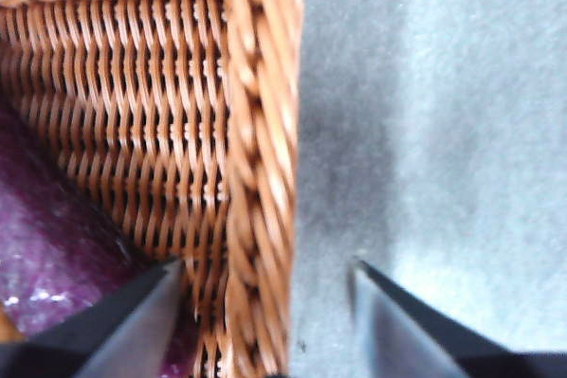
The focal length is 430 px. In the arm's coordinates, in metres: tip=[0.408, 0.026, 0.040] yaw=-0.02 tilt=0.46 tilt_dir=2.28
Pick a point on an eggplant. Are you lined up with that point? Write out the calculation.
Eggplant: at (26, 232)
Going straight down, the gripper lands at: (270, 265)
Gap right in the picture ≈ -0.060 m
Gap up in the picture ≈ 0.012 m
Picture right, in the arm's axes = (cos(yaw), sin(yaw)) = (cos(-0.02), sin(-0.02)) = (1.000, -0.020)
Picture up, in the arm's axes = (-sin(yaw), cos(yaw)) = (0.020, 1.000)
Move = gap right × picture right + gap up × picture up = -0.060 × (1.000, -0.020) + 0.012 × (0.020, 1.000) = (-0.060, 0.013) m
Target = tip + move = (0.408, 0.026) + (-0.060, 0.013) = (0.348, 0.039) m
Distance to move = √((-0.060)² + 0.013²) = 0.061 m
Lined up (within 0.02 m)? 0.061 ≥ 0.02, so no
